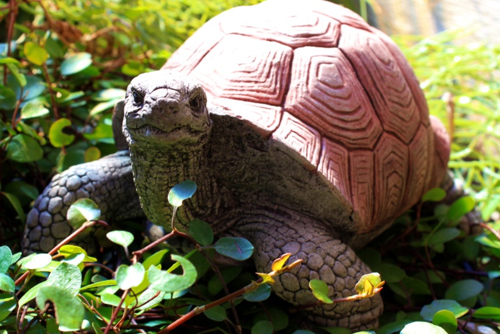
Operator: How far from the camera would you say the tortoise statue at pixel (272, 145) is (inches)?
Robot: 18.7 inches or so.
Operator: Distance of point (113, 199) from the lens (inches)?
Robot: Its depth is about 20.8 inches.
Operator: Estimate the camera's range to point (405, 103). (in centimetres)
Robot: The camera is 55.5 centimetres from point (405, 103).
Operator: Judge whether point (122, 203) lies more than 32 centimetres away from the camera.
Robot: yes
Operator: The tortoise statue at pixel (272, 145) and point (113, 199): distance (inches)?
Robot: Close to 4.8 inches.
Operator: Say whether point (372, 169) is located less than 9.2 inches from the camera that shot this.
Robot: no
